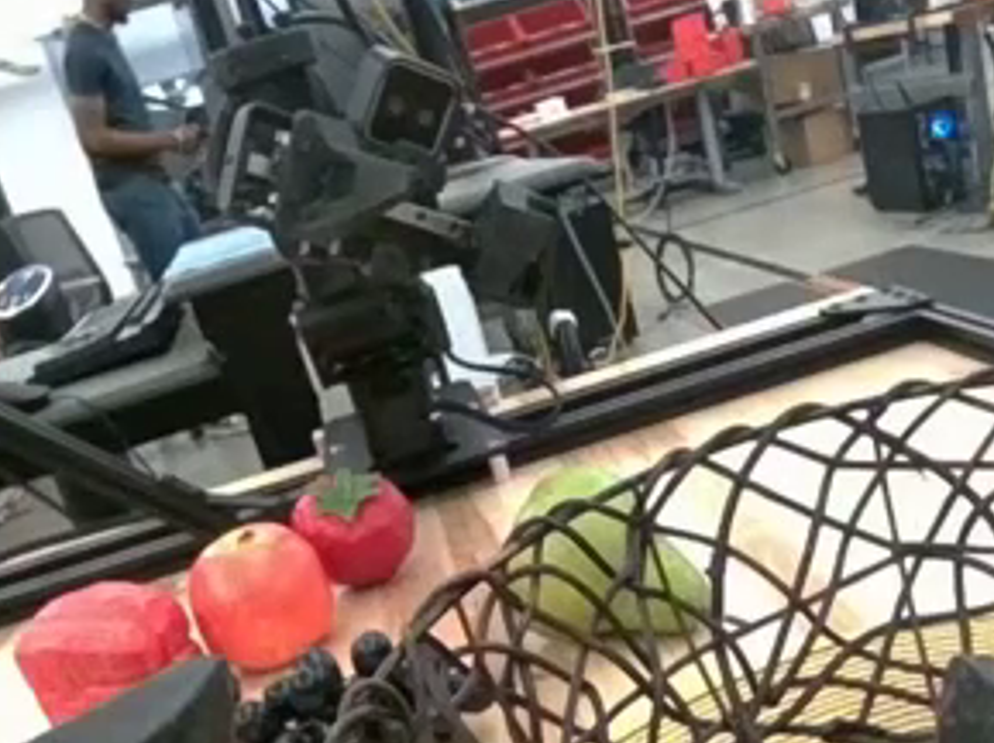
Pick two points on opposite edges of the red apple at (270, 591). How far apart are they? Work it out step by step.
True span ~ 6.8 cm
Endpoints: (201, 626), (321, 566)
Apparent span = sqrt((321 - 201)**2 + (626 - 566)**2) = 134 px
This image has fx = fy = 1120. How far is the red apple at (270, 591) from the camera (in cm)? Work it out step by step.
Distance = focal length * true span / apparent span = 1120 * 6.8 / 134 = 56.8 cm
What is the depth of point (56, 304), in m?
2.279
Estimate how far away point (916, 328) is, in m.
0.814
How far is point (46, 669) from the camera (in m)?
0.547
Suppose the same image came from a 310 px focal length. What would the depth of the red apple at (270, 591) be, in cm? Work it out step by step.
Distance = focal length * true span / apparent span = 310 * 6.8 / 134 = 15.7 cm
